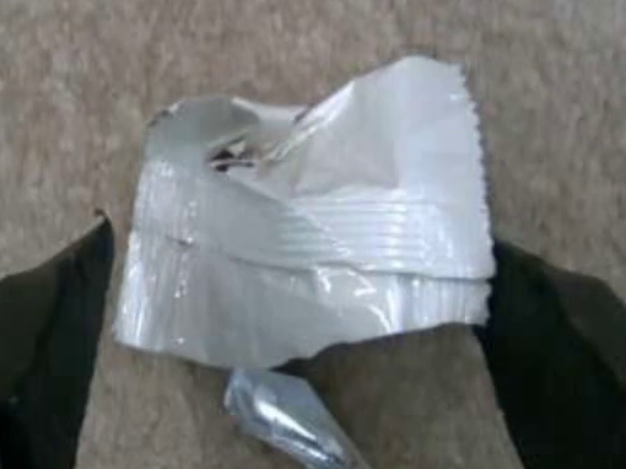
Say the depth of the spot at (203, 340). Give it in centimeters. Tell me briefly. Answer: The spot at (203, 340) sits 13.5 cm from the camera.
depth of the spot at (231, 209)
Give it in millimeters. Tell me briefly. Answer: The camera is separated from the spot at (231, 209) by 133 mm.
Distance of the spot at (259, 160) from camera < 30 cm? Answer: Yep.
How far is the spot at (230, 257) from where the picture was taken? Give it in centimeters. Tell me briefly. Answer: The camera is separated from the spot at (230, 257) by 13.2 cm.
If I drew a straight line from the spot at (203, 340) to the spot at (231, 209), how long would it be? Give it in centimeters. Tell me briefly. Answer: From the spot at (203, 340) to the spot at (231, 209) it is 2.4 cm.
